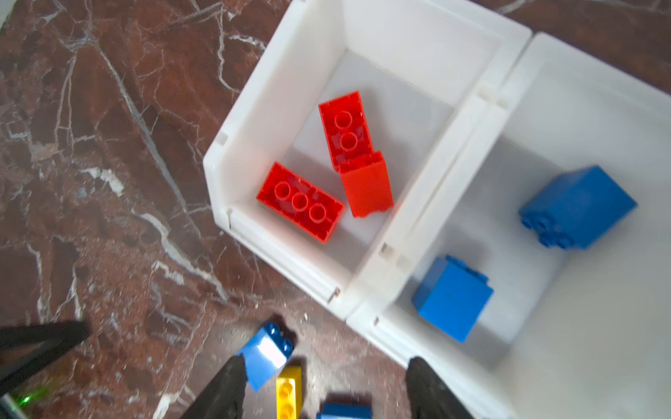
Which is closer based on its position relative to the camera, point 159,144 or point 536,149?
point 536,149

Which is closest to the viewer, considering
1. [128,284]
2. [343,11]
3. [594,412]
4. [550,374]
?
[594,412]

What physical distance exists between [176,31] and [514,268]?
35.1cm

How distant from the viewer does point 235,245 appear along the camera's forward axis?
0.759 ft

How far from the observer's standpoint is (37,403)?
0.248 m

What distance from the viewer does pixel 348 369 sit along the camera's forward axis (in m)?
0.213

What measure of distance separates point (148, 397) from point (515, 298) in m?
0.324

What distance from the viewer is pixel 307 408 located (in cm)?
21.6

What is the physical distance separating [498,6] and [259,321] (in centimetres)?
30.5

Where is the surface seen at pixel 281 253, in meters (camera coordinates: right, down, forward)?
(-0.038, 0.029, 0.183)

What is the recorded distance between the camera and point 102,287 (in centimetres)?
24.6

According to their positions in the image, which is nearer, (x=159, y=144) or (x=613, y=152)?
(x=613, y=152)

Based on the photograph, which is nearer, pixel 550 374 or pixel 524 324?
pixel 550 374

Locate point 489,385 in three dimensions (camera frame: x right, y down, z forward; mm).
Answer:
(99, 106, 173)

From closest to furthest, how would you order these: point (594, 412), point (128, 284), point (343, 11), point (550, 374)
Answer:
point (594, 412), point (550, 374), point (343, 11), point (128, 284)

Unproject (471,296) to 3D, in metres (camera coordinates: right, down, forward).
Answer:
(0.086, 0.052, 0.172)

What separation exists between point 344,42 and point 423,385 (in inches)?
8.78

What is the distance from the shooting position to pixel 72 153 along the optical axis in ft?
0.849

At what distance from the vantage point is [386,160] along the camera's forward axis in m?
0.216

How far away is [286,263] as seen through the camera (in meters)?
0.185

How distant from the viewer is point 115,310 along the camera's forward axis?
0.243 metres

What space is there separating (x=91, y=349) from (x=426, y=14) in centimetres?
37.7

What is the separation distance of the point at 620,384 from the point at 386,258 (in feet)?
0.375
